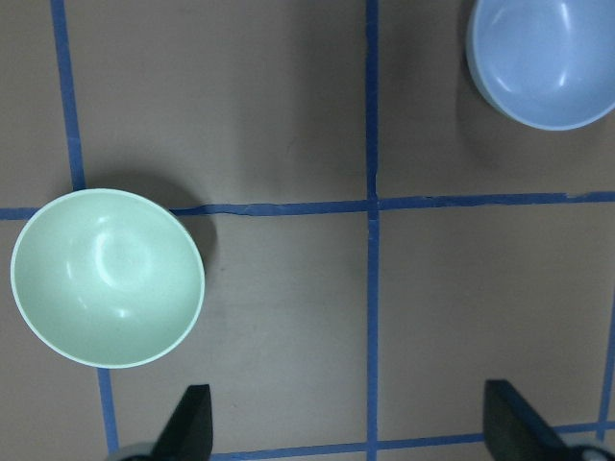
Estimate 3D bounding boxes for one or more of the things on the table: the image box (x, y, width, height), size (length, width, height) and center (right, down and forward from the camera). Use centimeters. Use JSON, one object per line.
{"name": "light green bowl", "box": [11, 189, 194, 179], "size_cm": [13.4, 12.5, 5.3], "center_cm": [-15.0, 3.6, 35.4]}

